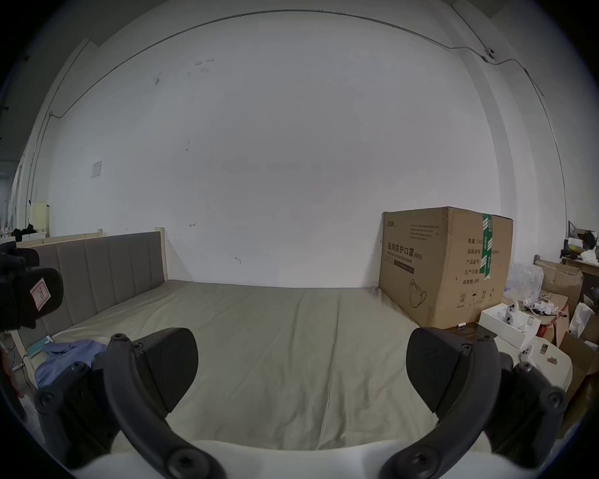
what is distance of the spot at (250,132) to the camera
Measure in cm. It's 107.7 centimetres away.
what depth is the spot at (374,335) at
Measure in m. Roughly 0.602 metres.
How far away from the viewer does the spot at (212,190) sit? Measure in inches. Approximately 43.9 inches.
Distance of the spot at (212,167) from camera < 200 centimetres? yes
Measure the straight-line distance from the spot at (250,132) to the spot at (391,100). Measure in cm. About 102.3 centimetres apart.
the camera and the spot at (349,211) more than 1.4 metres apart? no
